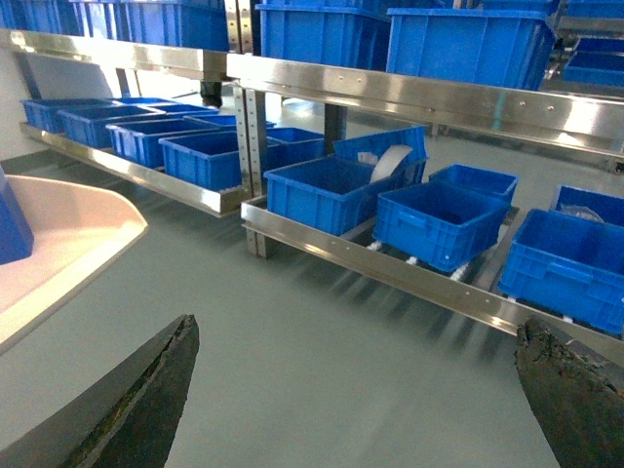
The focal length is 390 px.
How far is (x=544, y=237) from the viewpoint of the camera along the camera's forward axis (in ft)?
4.573

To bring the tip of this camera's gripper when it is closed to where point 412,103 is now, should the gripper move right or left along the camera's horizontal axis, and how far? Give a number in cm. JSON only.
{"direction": "right", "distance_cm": 22.6}

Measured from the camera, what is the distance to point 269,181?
4.668 ft

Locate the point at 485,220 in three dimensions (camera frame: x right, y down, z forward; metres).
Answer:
(0.550, -0.075, 1.292)

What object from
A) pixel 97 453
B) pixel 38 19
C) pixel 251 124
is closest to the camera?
pixel 97 453

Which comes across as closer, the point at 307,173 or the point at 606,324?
the point at 606,324

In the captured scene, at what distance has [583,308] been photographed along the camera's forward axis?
103.9 centimetres

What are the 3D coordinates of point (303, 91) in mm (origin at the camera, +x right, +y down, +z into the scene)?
(-47, -448, 1143)

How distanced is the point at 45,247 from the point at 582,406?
13.67 inches

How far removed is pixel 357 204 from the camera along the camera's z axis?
1.379m

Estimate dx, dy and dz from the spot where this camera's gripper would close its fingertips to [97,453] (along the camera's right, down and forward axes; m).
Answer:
(-0.045, 0.011, -0.039)

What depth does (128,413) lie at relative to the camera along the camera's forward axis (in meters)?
0.070

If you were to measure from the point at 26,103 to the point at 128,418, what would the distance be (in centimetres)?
298.9

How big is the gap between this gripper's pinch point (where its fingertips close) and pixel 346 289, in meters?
1.579

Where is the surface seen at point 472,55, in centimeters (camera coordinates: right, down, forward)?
(34.9, -43.2, 88.5)

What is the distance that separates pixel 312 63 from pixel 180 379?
1.136 metres

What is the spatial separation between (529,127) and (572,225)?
653 mm

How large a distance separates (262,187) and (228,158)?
19.3 centimetres

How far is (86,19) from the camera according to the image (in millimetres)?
1673

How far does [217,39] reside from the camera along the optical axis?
1.461 metres

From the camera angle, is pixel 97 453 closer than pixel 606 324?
Yes

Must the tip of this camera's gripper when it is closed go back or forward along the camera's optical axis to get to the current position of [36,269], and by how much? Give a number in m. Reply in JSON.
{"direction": "forward", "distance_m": 0.176}

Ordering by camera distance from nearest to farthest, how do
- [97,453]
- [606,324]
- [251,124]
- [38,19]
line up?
1. [97,453]
2. [606,324]
3. [251,124]
4. [38,19]

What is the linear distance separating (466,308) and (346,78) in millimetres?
737

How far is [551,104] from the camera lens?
823 millimetres

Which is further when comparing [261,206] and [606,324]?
[261,206]

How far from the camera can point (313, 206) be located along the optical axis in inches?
53.07
